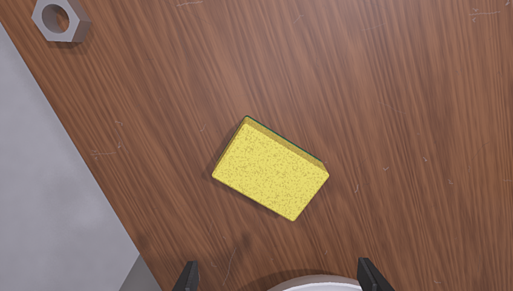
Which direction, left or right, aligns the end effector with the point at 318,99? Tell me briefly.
Easy: right.
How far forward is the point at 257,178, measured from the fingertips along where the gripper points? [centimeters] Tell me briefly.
Looks like 10.4 cm.
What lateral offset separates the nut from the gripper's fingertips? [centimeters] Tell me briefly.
Roughly 17.3 cm left for the nut.
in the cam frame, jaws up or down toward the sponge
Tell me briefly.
Up.
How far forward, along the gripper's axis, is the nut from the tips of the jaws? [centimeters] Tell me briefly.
Approx. 12.5 cm.
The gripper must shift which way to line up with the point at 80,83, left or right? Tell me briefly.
Hmm, left.
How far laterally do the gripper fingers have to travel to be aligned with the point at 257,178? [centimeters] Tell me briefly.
Something like 0.9 cm left.
